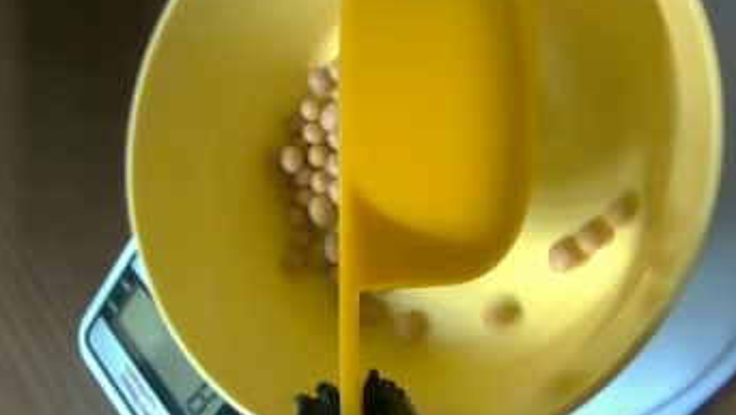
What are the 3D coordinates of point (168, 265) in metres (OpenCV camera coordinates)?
(-0.044, 0.013, 0.154)

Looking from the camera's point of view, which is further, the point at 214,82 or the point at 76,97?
the point at 76,97

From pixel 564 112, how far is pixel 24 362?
24.3 cm

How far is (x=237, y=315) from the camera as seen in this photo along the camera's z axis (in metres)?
0.156

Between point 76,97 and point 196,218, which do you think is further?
point 76,97

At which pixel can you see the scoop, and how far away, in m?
(431, 99), 0.099 m

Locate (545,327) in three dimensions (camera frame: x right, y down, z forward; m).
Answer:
(0.037, 0.025, 0.148)

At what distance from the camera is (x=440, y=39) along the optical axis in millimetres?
100

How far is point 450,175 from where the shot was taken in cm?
9.9

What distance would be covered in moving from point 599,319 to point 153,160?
0.333 ft

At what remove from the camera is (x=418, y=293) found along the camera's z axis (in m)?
0.164

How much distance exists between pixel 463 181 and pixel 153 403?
170mm

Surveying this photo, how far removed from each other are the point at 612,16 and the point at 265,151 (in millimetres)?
89

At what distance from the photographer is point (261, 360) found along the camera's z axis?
0.149 m

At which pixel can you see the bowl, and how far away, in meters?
(192, 99), 0.163 meters

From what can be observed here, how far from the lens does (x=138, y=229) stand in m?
0.153

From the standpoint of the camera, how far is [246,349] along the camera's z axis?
5.89 inches

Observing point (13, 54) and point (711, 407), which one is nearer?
point (711, 407)

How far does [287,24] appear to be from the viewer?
0.170 m
